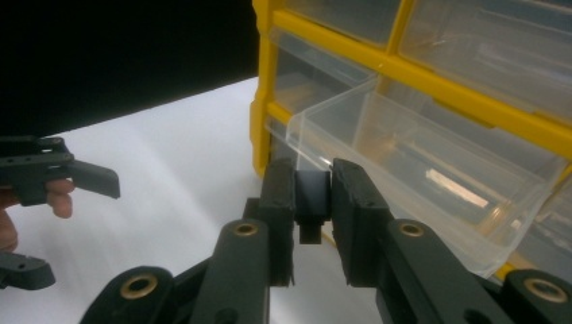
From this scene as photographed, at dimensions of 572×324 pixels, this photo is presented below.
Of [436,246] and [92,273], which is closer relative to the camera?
[436,246]

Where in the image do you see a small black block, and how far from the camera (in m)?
[312, 203], 0.095 m

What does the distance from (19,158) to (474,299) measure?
0.288m

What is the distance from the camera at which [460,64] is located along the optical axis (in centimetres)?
17.9

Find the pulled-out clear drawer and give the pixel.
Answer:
(432, 178)

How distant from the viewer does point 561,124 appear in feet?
0.501

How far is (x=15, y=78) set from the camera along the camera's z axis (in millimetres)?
391

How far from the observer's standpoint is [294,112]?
311mm

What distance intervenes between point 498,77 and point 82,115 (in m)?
0.535

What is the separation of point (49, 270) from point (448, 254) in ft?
0.690

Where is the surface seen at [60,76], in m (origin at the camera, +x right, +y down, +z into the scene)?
(-0.323, -0.122, 0.416)

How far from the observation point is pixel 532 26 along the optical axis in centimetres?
15.2

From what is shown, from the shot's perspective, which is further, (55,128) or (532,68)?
(55,128)

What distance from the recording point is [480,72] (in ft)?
0.567

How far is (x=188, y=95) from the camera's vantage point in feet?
1.835

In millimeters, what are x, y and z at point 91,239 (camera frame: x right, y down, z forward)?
(-209, 84, 313)

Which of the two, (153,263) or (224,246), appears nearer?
(224,246)

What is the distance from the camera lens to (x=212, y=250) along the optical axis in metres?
0.319

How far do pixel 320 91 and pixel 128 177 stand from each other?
277 mm
